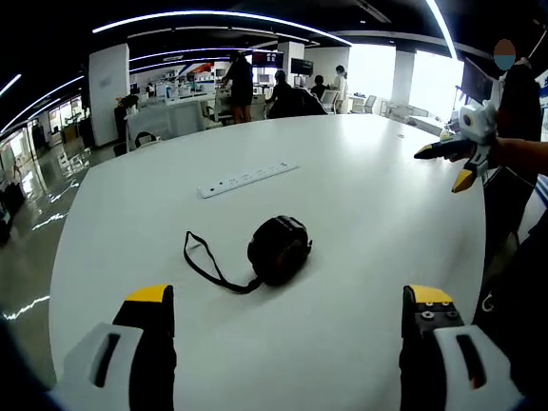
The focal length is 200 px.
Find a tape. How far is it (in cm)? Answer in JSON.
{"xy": [278, 247], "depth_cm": 24.0}
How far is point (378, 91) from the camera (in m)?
4.898
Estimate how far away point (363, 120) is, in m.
1.492
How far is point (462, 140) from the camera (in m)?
0.279
